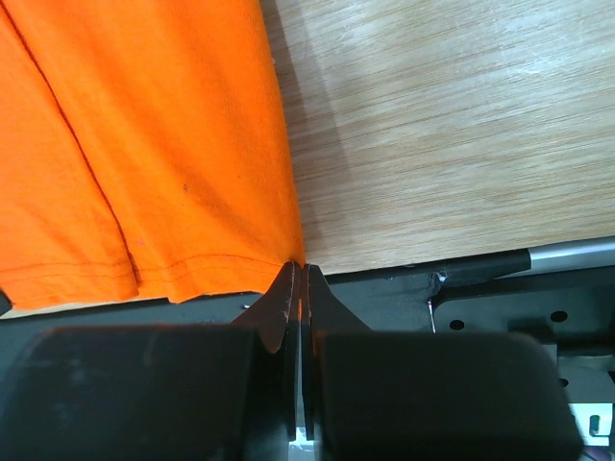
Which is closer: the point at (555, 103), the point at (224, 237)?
The point at (555, 103)
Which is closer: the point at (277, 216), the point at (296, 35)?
The point at (296, 35)
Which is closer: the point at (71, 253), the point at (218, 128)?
The point at (218, 128)
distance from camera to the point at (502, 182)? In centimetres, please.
Around 14.2 cm
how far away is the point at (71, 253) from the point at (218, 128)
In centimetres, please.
Around 11.8 cm
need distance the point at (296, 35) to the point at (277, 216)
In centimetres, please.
Around 6.9 cm
